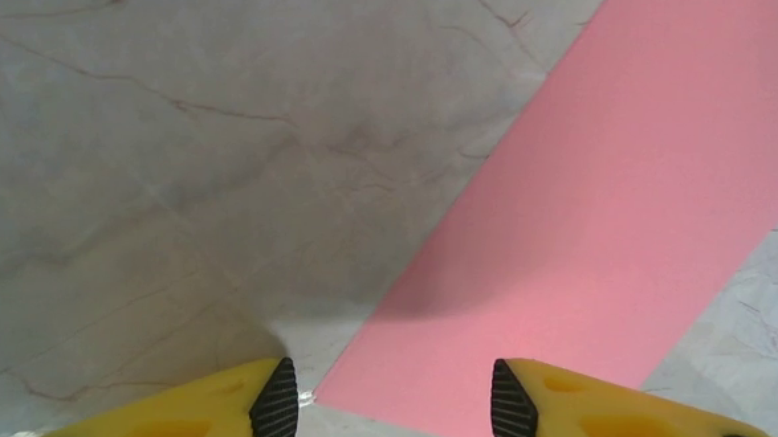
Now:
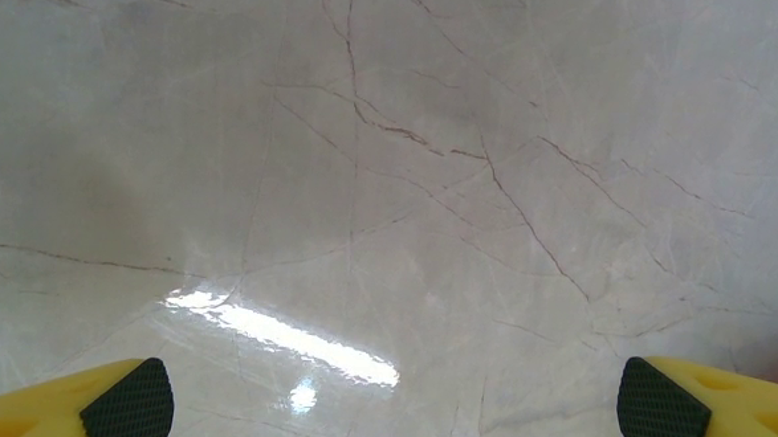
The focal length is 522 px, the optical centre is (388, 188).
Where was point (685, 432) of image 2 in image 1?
on the gripper
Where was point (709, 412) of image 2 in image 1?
on the gripper
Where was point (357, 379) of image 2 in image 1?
out of view
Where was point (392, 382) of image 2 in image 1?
out of view
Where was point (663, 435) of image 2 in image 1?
on the gripper
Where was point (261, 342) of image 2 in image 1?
out of view
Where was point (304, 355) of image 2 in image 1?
out of view
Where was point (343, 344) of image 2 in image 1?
out of view
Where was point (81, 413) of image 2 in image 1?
on the gripper
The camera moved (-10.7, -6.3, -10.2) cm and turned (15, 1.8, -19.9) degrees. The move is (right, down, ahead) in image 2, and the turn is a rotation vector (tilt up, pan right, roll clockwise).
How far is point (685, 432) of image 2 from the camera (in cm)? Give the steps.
Match in image 1: it moves with the camera, so can't triangulate
Depth ≈ 7.4 cm
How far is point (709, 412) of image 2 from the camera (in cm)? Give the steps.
Match in image 1: it moves with the camera, so can't triangulate
Depth ≈ 6.9 cm
